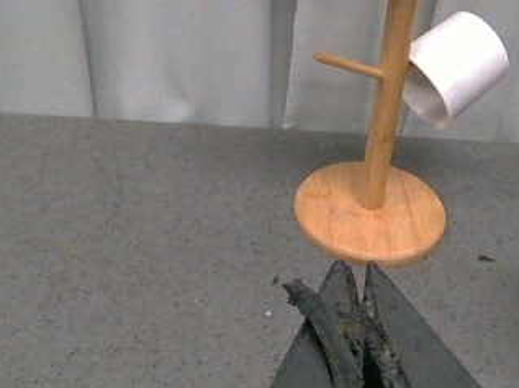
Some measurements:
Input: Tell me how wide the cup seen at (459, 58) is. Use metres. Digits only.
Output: 0.063
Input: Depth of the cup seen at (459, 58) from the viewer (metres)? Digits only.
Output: 0.485
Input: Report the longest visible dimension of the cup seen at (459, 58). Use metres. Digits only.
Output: 0.092
